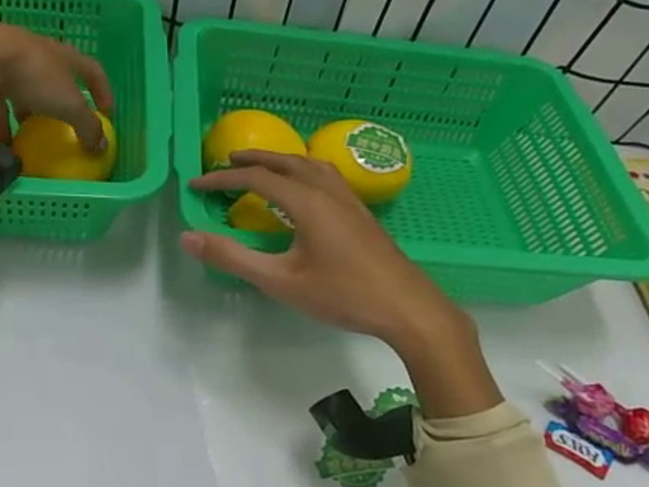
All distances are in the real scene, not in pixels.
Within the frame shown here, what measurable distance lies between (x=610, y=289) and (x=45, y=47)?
512mm

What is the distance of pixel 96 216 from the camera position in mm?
505

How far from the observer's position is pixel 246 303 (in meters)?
0.549

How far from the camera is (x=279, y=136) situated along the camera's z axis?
584 mm

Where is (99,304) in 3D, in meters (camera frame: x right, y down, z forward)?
(-0.160, 0.049, 0.509)

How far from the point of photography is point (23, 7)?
57.6cm

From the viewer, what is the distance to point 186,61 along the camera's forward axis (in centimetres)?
54.7

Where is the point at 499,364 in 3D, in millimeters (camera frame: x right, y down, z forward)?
(130, 102, 601)

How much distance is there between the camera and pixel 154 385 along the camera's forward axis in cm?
48.1

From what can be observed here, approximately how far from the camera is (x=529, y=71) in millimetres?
676

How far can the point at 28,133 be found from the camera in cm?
49.9

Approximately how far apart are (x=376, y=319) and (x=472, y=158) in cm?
37.8

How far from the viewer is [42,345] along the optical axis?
47.2 centimetres

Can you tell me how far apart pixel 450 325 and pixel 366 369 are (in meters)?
0.160

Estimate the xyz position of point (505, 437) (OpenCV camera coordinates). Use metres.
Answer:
(0.085, 0.104, 0.383)

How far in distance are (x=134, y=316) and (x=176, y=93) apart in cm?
18.3

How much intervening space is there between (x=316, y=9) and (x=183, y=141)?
22.9 cm
